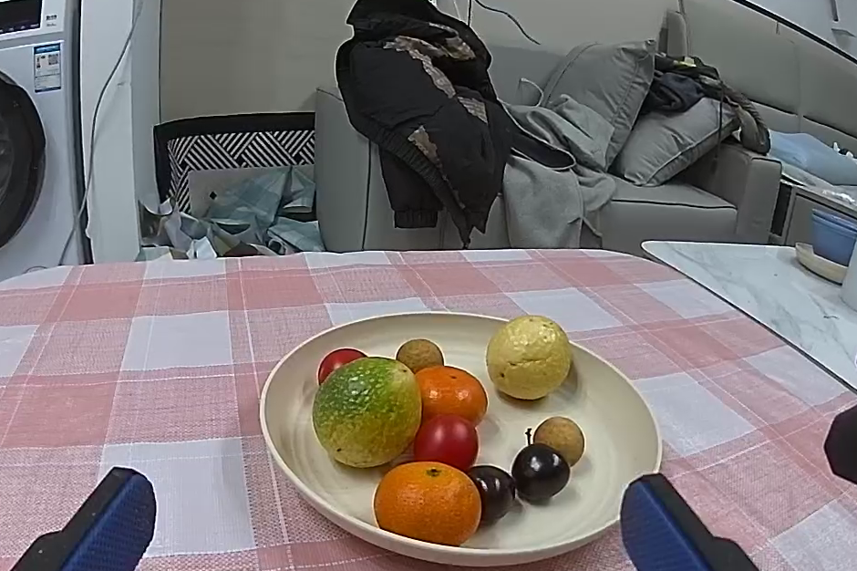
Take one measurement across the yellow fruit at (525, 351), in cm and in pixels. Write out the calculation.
Real size ≈ 4.7 cm
Edges: (508, 321), (549, 395)
Size in pixels = √((549 − 508)² + (395 − 321)²) = 85 px
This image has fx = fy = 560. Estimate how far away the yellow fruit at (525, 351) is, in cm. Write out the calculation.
Depth = focal length × real size ÷ size in pixels = 560 × 4.7 ÷ 85 = 31.0 cm
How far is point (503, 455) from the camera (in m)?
0.269
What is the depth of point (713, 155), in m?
1.506
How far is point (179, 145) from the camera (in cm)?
164.1
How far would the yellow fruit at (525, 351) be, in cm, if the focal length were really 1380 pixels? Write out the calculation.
Depth = focal length × real size ÷ size in pixels = 1380 × 4.7 ÷ 85 = 76.3 cm
